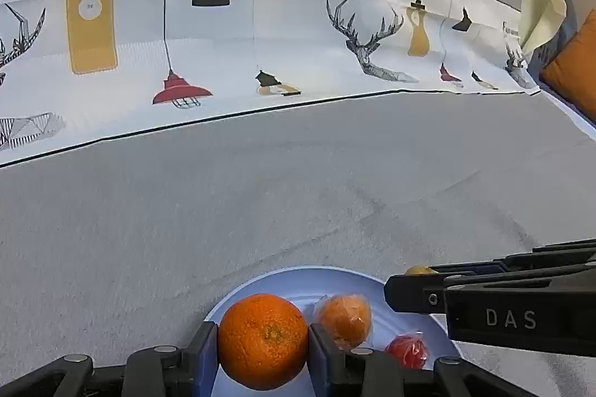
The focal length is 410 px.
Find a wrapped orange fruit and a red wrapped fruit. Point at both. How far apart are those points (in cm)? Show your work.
Wrapped orange fruit: at (345, 316), depth ≈ 26.8 cm
Red wrapped fruit: at (409, 350), depth ≈ 26.4 cm
Gap in the image plane ≈ 5.2 cm
Depth gap = 26.8 - 26.4 = 0.4 cm
Straight-line distance = sqrt(gap in the image plane^2 + depth gap^2) = sqrt(5.2^2 + 0.4^2) = 5.2 cm
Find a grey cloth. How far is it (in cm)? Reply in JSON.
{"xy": [111, 222], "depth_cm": 33.0}
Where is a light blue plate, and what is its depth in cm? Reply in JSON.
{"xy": [278, 279], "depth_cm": 29.6}
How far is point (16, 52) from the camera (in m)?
0.39
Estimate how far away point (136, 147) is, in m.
0.41
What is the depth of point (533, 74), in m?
1.11
